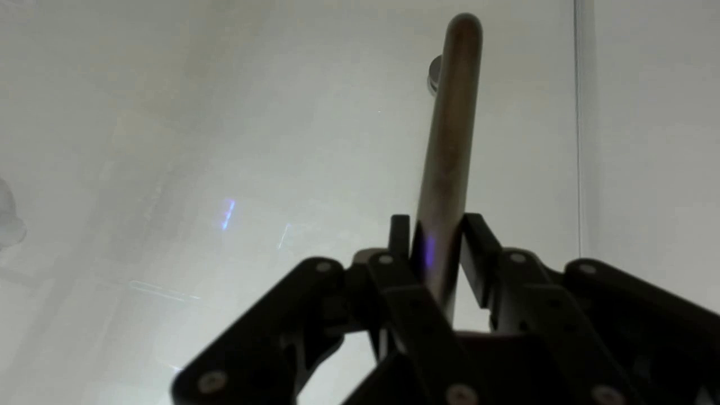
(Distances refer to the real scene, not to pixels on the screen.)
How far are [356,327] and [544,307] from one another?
0.171ft

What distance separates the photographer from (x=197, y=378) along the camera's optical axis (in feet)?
0.267

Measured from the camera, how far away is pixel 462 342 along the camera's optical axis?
0.303ft

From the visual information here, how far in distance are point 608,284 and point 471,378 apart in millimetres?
64

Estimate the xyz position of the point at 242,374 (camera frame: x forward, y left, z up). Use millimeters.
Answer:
(83, 24, -34)

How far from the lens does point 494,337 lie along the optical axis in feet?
0.318

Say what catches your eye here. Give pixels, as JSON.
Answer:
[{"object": "handle", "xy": [455, 113]}]

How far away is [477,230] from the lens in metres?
0.154

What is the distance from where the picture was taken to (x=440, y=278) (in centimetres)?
15.1

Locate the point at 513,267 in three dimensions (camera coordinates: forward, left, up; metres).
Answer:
(0.125, -0.045, -0.019)

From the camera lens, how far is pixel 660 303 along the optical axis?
10.5cm

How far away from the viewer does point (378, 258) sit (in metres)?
0.130

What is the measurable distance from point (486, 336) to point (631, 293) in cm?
4.4

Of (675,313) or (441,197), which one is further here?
(441,197)

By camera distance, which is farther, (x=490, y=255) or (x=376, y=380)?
(x=490, y=255)

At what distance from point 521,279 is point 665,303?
0.113 feet

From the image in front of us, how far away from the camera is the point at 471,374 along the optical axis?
0.074m
